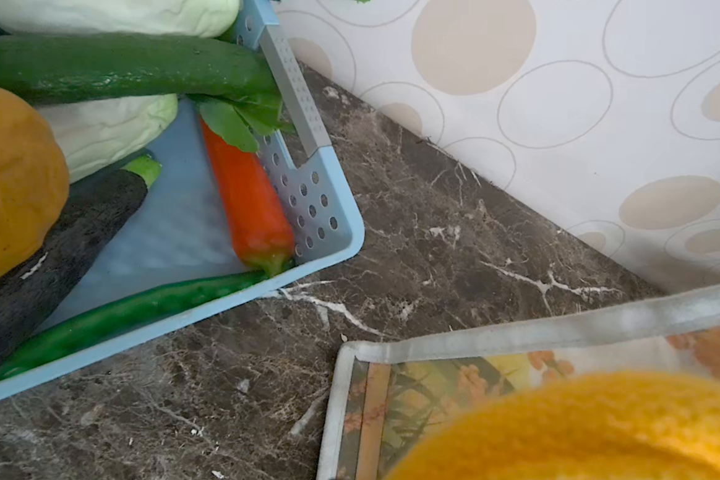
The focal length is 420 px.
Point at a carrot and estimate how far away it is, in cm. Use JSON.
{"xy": [259, 227], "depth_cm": 26.0}
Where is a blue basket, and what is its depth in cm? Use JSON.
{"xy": [172, 245], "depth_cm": 26.4}
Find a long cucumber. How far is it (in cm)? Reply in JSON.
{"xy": [53, 70], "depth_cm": 19.1}
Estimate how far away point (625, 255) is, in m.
0.61
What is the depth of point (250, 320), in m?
0.29
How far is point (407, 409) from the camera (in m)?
0.29
